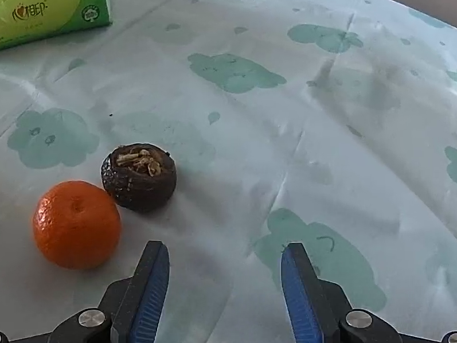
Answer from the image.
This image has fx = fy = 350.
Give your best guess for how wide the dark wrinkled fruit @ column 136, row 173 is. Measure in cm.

about 3.5 cm

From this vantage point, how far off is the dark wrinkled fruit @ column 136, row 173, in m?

about 0.155 m

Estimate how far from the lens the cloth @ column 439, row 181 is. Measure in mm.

about 184 mm

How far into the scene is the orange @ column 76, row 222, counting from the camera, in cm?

about 12.8 cm

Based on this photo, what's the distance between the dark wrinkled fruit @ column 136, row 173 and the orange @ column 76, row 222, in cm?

about 3.8 cm

